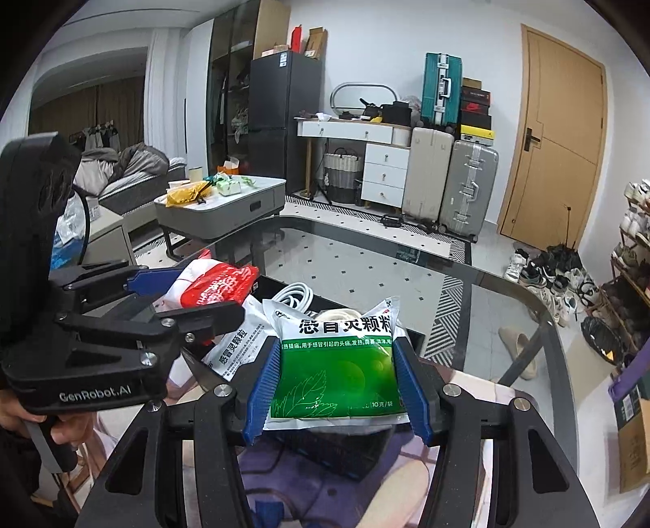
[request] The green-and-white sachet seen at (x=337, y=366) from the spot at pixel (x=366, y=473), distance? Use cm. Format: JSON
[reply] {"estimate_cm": 10}
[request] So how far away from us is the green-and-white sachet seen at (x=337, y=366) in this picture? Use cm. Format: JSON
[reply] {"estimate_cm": 11}
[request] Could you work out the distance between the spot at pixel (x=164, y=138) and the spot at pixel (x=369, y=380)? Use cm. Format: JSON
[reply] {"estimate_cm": 385}
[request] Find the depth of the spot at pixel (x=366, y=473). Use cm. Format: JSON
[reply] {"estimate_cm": 13}
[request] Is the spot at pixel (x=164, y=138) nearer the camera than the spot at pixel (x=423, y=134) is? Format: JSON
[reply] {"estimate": false}
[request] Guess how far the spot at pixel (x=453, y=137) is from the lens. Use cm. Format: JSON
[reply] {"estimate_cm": 142}
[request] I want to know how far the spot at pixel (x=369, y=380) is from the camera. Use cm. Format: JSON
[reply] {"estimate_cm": 11}
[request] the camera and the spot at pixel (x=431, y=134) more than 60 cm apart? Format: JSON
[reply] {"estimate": true}
